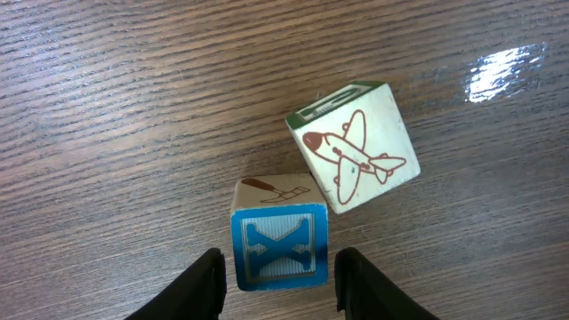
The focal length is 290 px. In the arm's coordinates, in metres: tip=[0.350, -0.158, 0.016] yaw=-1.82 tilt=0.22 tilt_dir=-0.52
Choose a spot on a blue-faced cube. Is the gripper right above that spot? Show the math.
Blue-faced cube: at (279, 212)
Going straight down, the gripper lands at: (283, 262)
Gap right in the image ≈ -0.001 m
Gap up in the image ≈ 0.020 m
Image right, in the arm's axes = (cos(yaw), sin(yaw)) = (cos(-1.82), sin(-1.82)) = (-0.247, -0.969)
Image up, in the arm's axes = (-sin(yaw), cos(yaw)) = (0.969, -0.247)
Move = gap right · image right + gap up · image up = -0.001 · (-0.247, -0.969) + 0.020 · (0.969, -0.247) = (0.020, -0.004) m
New position = tip + move = (0.350, -0.158) + (0.020, -0.004) = (0.370, -0.162) m
Length of the move = √(0.020² + (-0.004)²) = 0.02040 m
Lined up (within 0.02 m)? 0.02040 ≥ 0.02, so no
